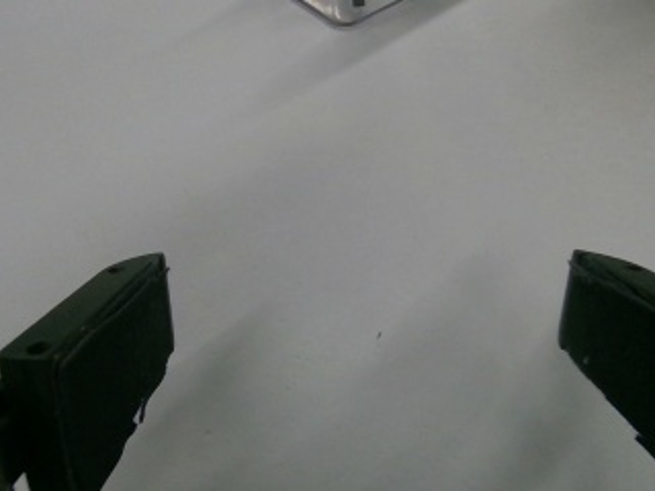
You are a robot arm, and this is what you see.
1. How far away from the viewer does the spot at (x=594, y=338) sit? Measure in mm. Number only.
83
2. Checking: how far is the spot at (x=381, y=97) from my camera right now? Measure in mm. Number only.
170
3. What's the z-distance of the spot at (x=191, y=260) from the camera? Measure in mm. Number only.
133
4. The spot at (x=283, y=467) or the spot at (x=250, y=207): which one is farther away from the camera?
spot at (x=250, y=207)
5. Which object has the greater depth, the spot at (x=217, y=459) or the spot at (x=238, y=232)?
spot at (x=238, y=232)
6. If you measured straight from the spot at (x=594, y=338) to the spot at (x=381, y=97) with a ruler, what would you get? Measure in mm. Number only.
118
7. If you measured straight from the spot at (x=217, y=459) to the spot at (x=283, y=467) with a ruler, what would you get? Measure in mm. Number only.
16
8. Tell me the distance between the spot at (x=191, y=260) and the spot at (x=238, y=232). Measure in mm. Number only.
17
